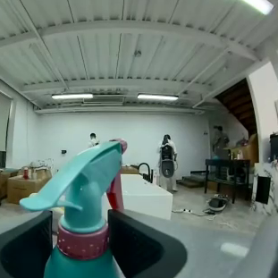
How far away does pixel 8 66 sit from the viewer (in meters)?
1.862

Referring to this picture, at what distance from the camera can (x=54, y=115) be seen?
4072mm

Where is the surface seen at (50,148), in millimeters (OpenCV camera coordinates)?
(-2947, 326, 3895)

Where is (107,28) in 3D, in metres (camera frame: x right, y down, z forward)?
(-0.310, -1.608, 1.675)

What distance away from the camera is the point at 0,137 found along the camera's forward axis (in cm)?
221.2

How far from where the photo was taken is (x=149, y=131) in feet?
16.229

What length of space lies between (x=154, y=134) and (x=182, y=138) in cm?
110.9

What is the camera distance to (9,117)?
255.6 centimetres

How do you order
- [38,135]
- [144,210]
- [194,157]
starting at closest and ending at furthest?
1. [144,210]
2. [38,135]
3. [194,157]

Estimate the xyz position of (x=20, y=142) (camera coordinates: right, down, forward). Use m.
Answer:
(-3.357, 0.071, 2.868)

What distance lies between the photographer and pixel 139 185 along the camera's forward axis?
1.772 m

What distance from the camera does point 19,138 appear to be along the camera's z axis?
9.272ft

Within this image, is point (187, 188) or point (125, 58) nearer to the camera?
point (125, 58)

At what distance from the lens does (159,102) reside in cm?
502.6

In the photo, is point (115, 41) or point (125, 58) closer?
point (115, 41)

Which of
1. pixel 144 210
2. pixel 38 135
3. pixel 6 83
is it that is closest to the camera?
pixel 144 210

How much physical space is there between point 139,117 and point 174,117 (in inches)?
54.16

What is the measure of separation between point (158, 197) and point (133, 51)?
2.583m

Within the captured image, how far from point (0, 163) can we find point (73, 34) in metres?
3.523

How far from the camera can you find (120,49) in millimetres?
2421

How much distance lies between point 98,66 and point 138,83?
114.6cm

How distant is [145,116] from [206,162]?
2419mm
